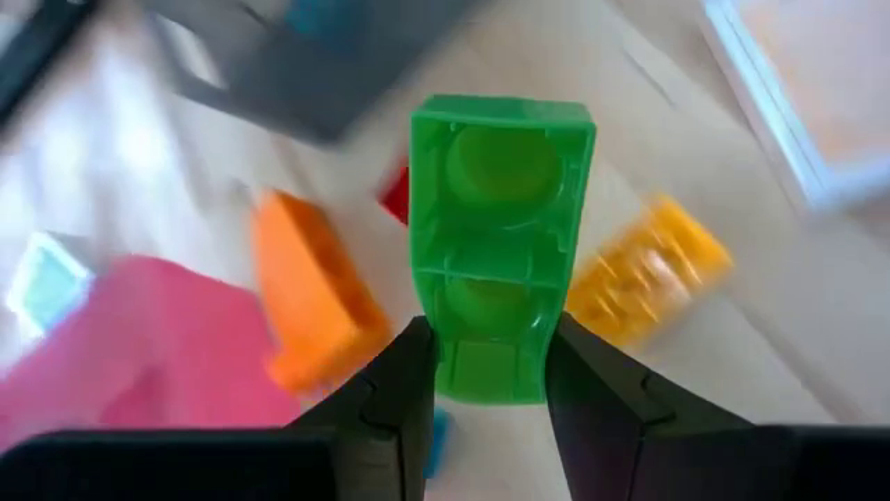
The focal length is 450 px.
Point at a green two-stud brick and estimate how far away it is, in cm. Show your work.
Pixel: (497, 238)
Opposite edges: (409, 245), (575, 255)
Size in pixels = sqrt((575 - 409)^2 + (255 - 245)^2) = 166 px
Actual size ≈ 3.2 cm
Distance from the camera = focal length * actual size / size in pixels = 450 * 3.2 / 166 = 8.7 cm
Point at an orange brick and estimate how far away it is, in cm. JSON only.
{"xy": [313, 284], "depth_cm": 20.8}
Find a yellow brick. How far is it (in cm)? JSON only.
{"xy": [650, 272], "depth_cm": 15.7}
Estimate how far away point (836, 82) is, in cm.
14.5
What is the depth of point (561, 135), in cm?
7.6
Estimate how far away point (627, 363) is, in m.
0.08
